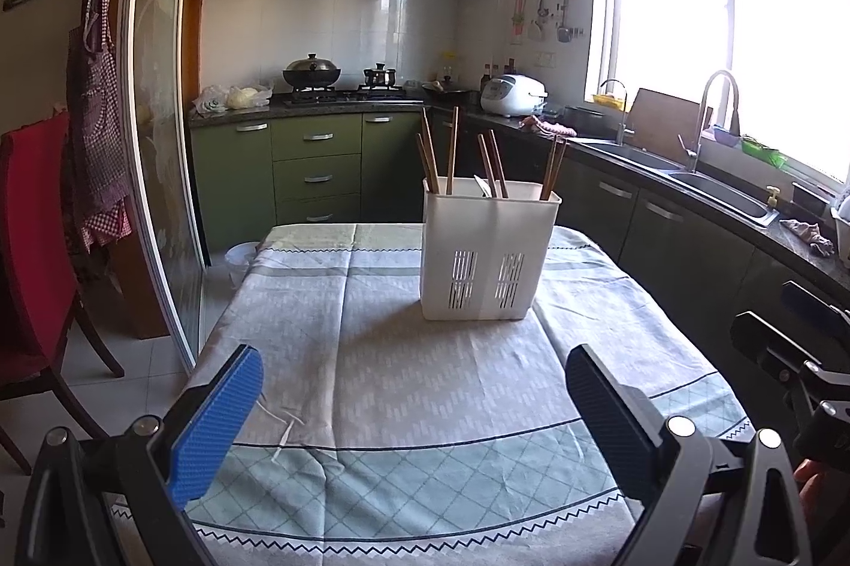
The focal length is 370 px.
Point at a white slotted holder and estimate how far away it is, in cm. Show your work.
Location: (489, 255)
Endpoints: (422, 247), (546, 253)
Size in the image = sqrt((546 - 422)**2 + (253 - 247)**2) = 124 px
Actual size ~ 13.6 cm
Depth = focal length * actual size / size in the image = 370 * 13.6 / 124 = 40.6 cm
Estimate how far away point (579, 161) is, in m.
1.109
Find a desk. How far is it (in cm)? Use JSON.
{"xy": [393, 459], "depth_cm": 26.2}
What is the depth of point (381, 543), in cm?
19.4
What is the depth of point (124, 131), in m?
0.628
